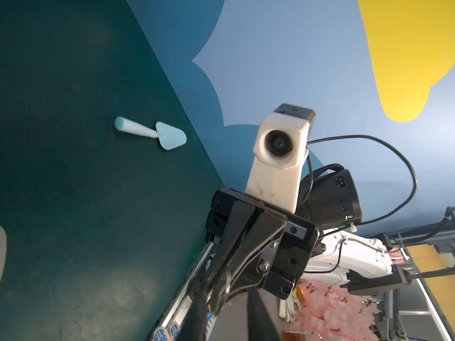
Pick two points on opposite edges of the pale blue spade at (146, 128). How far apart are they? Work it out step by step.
Actual size ≈ 17.9 cm
Edges: (117, 117), (184, 144)
Size in the image = √((184 − 117)² + (144 − 117)²) = 72 px
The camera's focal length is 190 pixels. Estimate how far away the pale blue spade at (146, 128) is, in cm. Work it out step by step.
Depth = focal length × actual size ÷ size in the image = 190 × 17.9 ÷ 72 = 47.2 cm
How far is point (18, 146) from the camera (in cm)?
26.8
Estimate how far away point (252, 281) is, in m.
0.14
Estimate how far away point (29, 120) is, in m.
0.29
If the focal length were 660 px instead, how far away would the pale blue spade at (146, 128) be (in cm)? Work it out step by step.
Depth = focal length × actual size ÷ size in the image = 660 × 17.9 ÷ 72 = 164.1 cm
